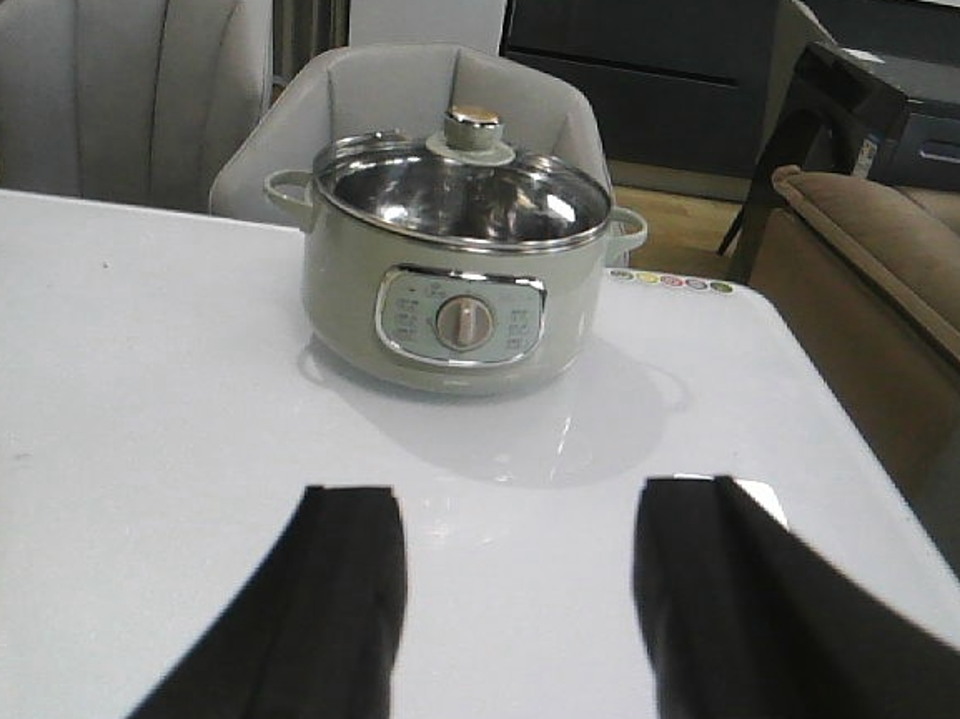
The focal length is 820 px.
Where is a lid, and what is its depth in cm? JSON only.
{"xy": [488, 197], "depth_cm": 60.4}
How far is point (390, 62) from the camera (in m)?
0.983
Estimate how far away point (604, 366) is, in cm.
71.9
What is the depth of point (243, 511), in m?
0.502
